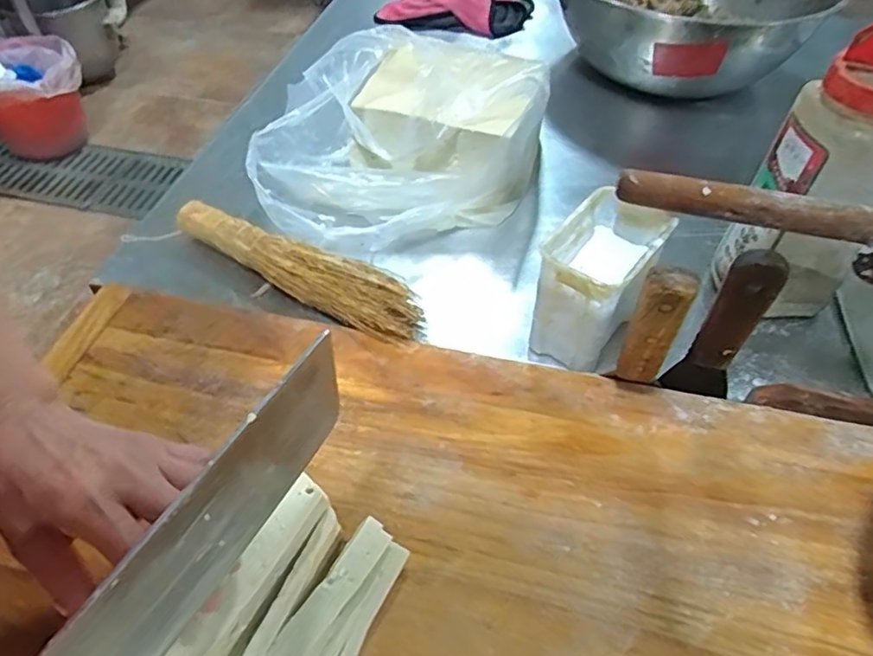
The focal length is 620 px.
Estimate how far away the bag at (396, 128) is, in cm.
59.9
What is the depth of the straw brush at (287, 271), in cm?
52.2
